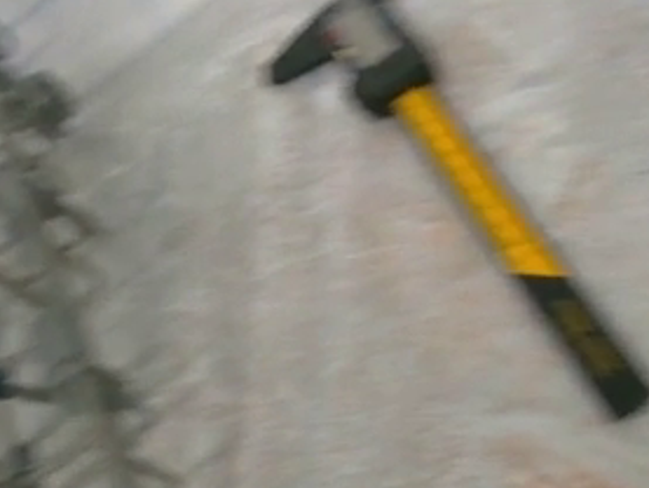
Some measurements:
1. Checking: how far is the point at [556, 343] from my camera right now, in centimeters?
Estimated at 29.1cm.
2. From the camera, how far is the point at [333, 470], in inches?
12.1in, roughly.
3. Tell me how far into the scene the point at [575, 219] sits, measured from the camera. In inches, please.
12.3in or so.
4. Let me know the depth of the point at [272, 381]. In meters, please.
Depth: 0.338m.
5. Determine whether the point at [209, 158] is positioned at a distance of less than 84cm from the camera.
Yes.
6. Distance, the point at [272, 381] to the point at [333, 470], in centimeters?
4.7cm
